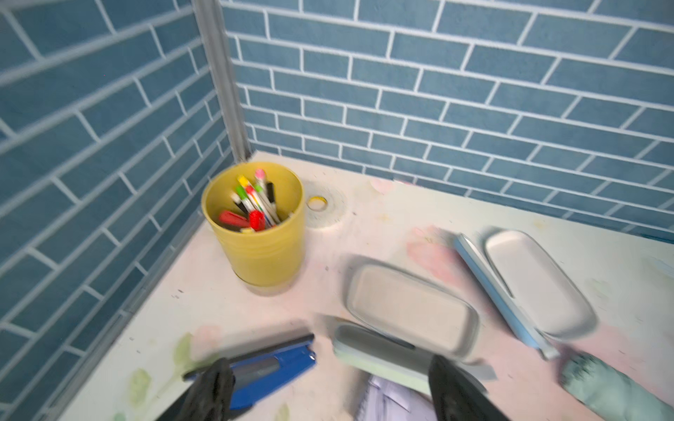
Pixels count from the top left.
> Taking depth into account, what's the distance between the yellow cup near (256,248) and the blue sleeve near (500,296)? Round it.
Close to 34 centimetres.
> How far does the camera sit from the lilac umbrella near (387,401)? Round it.
Roughly 27 centimetres from the viewpoint.
> Please tell me the depth of the blue sleeve near (500,296) as seen from the camera. Round it.
Around 34 centimetres.
> depth from camera for the point at (420,193)
Round it.
53 centimetres or so.
> Looking at this photo, what's the depth of the stapler near (270,367)? Round it.
Looks like 28 centimetres.
> Find the difference in distance from the camera, the point at (528,332) versus the yellow cup near (256,248). Round it.
Estimated 6 centimetres.
> Distance, the lilac umbrella near (387,401) to the stapler near (270,367)? Round it.
Estimated: 14 centimetres.
> So which is further, the point at (158,382) or the point at (456,45)?
The point at (456,45) is deeper.
